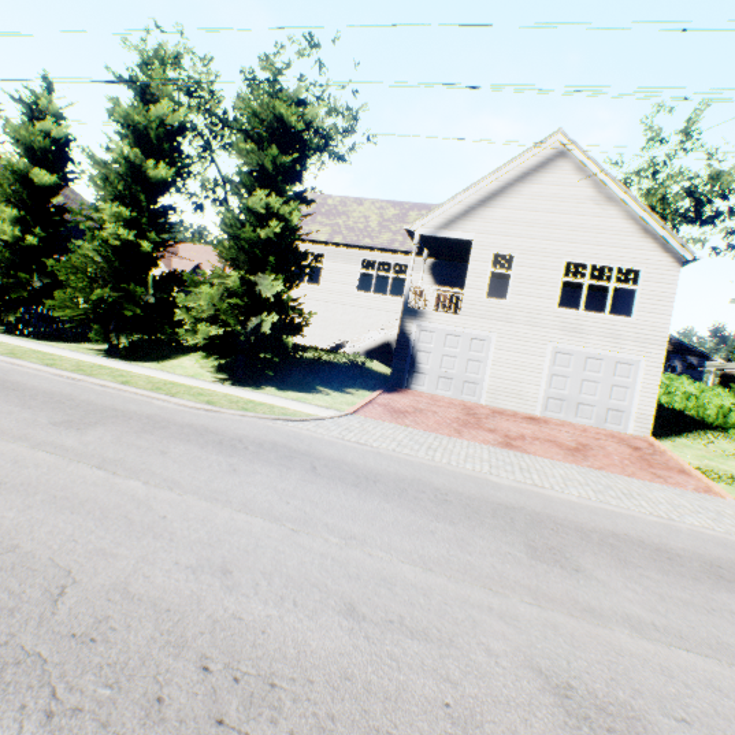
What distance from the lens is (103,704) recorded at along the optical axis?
9.02ft

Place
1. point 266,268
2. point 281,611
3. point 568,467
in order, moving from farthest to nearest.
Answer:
1. point 266,268
2. point 568,467
3. point 281,611

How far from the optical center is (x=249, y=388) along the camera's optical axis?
15.0 meters

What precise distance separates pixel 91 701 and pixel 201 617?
3.05 feet

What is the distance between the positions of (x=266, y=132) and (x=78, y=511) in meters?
14.1

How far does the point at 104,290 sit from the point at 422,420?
11991 mm

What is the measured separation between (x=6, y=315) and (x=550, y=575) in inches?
834

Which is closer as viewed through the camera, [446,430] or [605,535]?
[605,535]

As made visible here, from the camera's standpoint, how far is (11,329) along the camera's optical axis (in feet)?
61.3

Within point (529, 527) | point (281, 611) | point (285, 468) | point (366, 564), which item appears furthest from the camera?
point (285, 468)

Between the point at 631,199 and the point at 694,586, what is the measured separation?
49.3 ft

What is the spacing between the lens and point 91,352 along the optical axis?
16969 millimetres

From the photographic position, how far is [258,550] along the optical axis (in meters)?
4.76

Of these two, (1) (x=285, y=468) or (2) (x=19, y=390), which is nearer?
(1) (x=285, y=468)

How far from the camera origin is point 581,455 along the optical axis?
1305cm

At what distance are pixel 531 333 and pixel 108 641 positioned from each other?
17.1 meters

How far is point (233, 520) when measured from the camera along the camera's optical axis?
5326 millimetres

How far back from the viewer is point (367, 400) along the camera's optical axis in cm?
1542

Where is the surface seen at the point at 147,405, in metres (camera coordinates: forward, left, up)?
(10.21, 5.12, -0.86)

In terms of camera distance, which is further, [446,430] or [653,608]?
[446,430]

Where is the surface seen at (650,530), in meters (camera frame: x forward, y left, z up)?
(7.66, -4.82, -2.75)

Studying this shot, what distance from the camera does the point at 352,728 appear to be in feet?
9.49

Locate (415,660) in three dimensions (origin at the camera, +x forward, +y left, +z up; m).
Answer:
(3.59, -0.37, -2.29)
